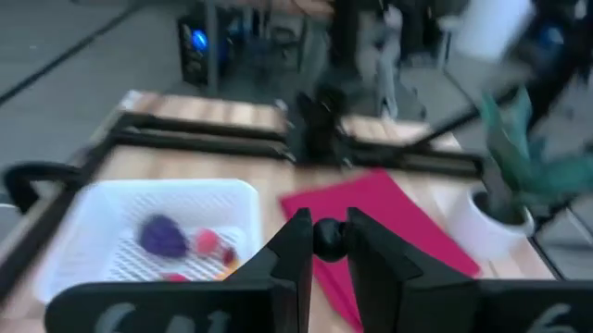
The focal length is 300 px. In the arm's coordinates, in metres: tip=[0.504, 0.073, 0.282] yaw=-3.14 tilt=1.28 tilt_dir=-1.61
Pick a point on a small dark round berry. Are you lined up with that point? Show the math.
Small dark round berry: at (330, 238)
Going straight down, the gripper lands at: (327, 221)
Error right in the image: about 0.000 m
Error up in the image: about -0.009 m
Image right, in the arm's axes = (cos(yaw), sin(yaw)) = (cos(-3.14), sin(-3.14)) = (-1.000, -0.002)
Image up, in the arm's axes = (-sin(yaw), cos(yaw)) = (0.002, -1.000)
Move = error right * image right + error up * image up = 0.000 * (-1.000, -0.002) + (-0.009) * (0.002, -1.000) = (0.000, 0.009) m
New position = tip + move = (0.504, 0.073) + (0.000, 0.009) = (0.504, 0.082) m
Length of the move = sqrt(0.000^2 + 0.009^2) = 0.009 m
Lined up (within 0.02 m)? 0.009 < 0.02, so yes
